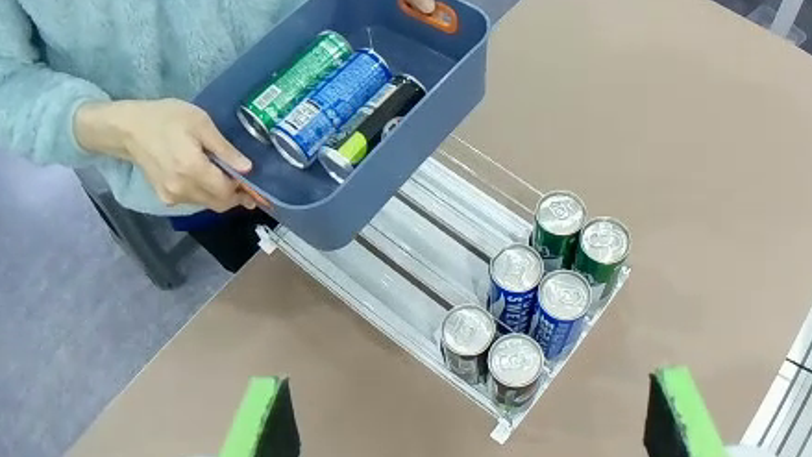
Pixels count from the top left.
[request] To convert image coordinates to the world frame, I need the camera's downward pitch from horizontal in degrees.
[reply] 62
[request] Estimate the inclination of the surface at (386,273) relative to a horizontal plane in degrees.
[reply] 2
